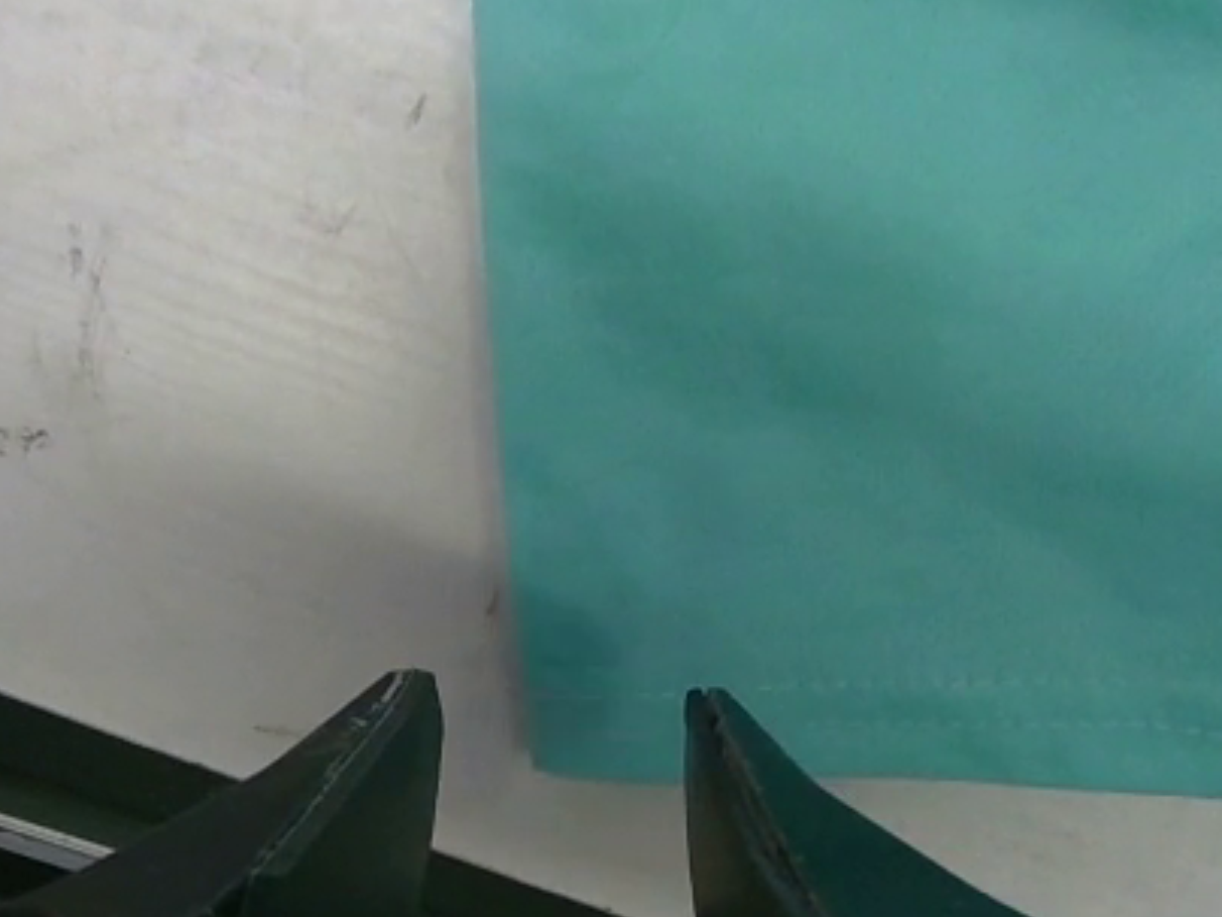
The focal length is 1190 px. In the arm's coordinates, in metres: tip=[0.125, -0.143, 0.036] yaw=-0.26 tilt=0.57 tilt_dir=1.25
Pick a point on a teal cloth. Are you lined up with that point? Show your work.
Teal cloth: at (1029, 237)
Spot straight below the gripper: (556, 638)
Gap right in the picture: about 0.061 m
Gap up in the picture: about 0.056 m
Picture right, in the arm's axes = (cos(yaw), sin(yaw)) = (cos(-0.26), sin(-0.26)) = (0.966, -0.257)
Picture up, in the arm's axes = (-sin(yaw), cos(yaw)) = (0.257, 0.966)
Move = gap right * picture right + gap up * picture up = 0.061 * (0.966, -0.257) + 0.056 * (0.257, 0.966) = (0.073, 0.038) m
New position = tip + move = (0.125, -0.143) + (0.073, 0.038) = (0.198, -0.105) m
Distance to move = sqrt(0.073^2 + 0.038^2) = 0.082 m
Lined up (within 0.02 m)? 0.082 >= 0.02, so no
